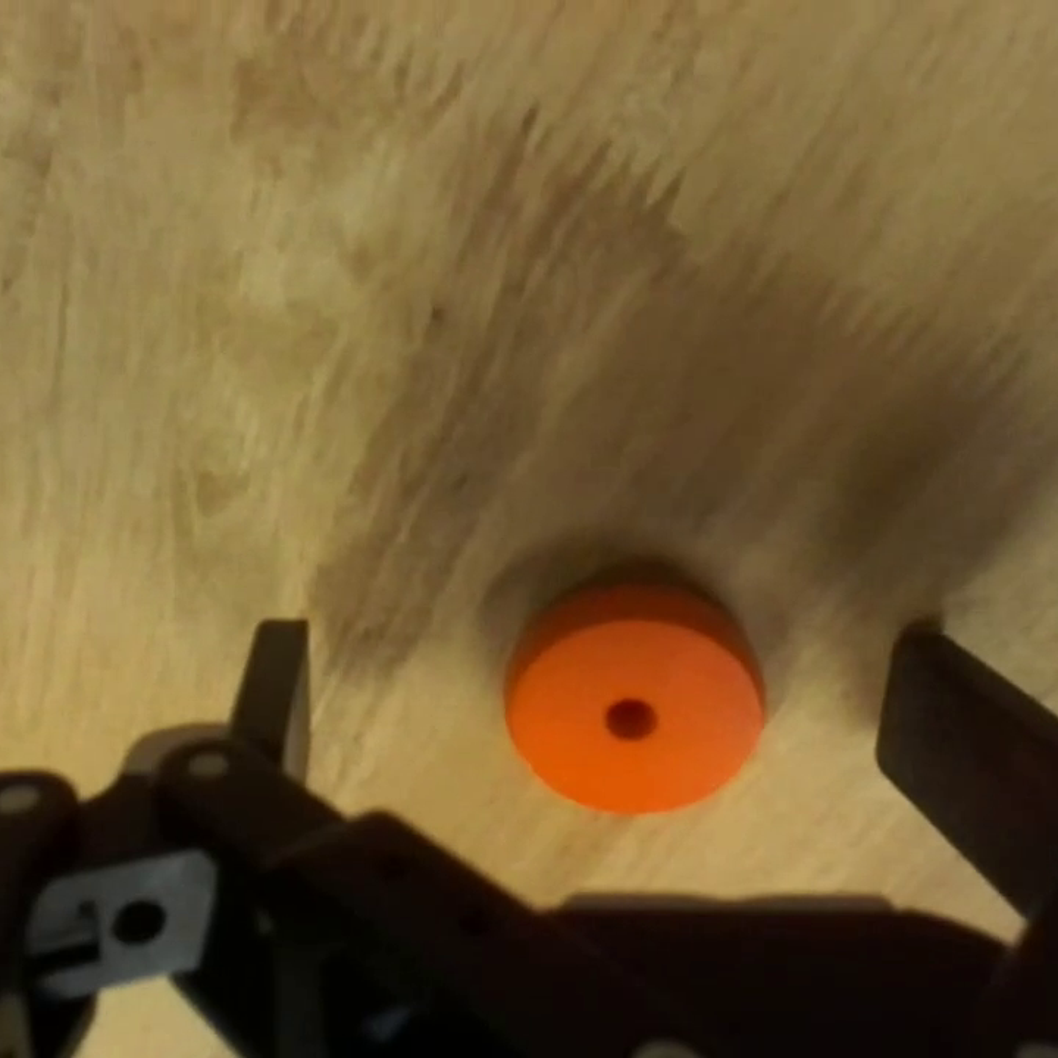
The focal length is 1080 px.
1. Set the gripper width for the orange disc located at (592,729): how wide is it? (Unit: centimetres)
3.6 cm
